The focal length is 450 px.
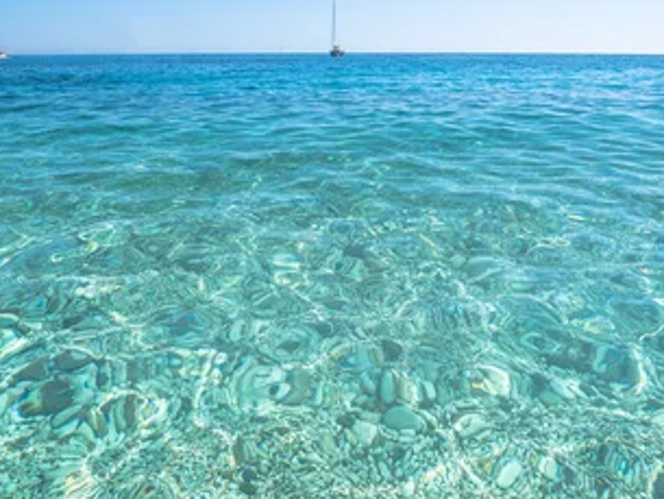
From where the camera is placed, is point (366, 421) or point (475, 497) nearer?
point (475, 497)

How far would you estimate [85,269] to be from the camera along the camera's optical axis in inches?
231

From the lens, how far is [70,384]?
415 centimetres

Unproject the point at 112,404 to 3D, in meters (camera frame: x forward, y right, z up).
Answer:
(3.93, -1.72, -1.19)

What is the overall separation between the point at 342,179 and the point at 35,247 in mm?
5008

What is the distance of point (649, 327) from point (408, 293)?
7.96 feet

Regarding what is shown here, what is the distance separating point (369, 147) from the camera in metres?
11.5

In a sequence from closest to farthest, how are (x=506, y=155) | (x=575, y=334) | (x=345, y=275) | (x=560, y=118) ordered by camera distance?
(x=575, y=334), (x=345, y=275), (x=506, y=155), (x=560, y=118)

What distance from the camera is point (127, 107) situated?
19951mm

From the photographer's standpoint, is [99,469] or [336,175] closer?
[99,469]

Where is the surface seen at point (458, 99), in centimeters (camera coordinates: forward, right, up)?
(2142, 645, 763)

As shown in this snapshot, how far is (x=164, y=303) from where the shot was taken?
515cm

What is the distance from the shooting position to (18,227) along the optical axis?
7090mm

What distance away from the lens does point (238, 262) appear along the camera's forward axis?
5.89 m

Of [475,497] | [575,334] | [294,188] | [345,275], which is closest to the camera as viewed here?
[475,497]

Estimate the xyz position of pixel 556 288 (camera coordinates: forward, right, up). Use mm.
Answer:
(4983, 2580, -419)

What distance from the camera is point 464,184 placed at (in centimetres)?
832

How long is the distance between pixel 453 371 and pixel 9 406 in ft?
11.8

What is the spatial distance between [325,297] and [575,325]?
2.62 metres

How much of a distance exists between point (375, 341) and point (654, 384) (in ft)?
7.89

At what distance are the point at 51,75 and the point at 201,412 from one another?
51667 millimetres

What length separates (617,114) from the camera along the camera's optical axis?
625 inches

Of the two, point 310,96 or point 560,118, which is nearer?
point 560,118
